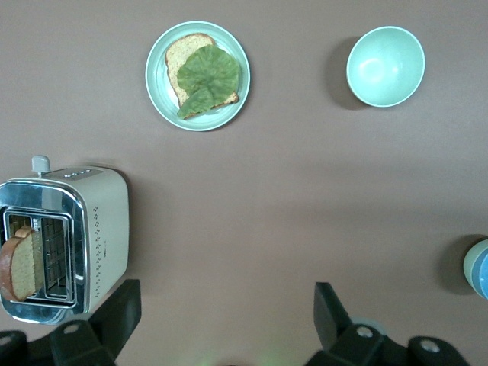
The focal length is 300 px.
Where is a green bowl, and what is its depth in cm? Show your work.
Pixel: (385, 69)
Opposite edges: (352, 49), (419, 83)
Span in pixels = √((419 - 352)² + (83 - 49)²) = 75 px
True span ≈ 13.4 cm
Depth = focal length · true span / span in pixels = 300 · 13.4 / 75 = 53.6 cm
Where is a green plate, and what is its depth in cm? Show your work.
Pixel: (162, 94)
Opposite edges: (197, 21), (197, 130)
Span in pixels = 130 - 21 = 109 px
True span ≈ 19.9 cm
Depth = focal length · true span / span in pixels = 300 · 19.9 / 109 = 54.8 cm
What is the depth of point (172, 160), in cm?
61.4
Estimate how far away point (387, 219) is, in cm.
62.2
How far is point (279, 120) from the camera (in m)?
0.591
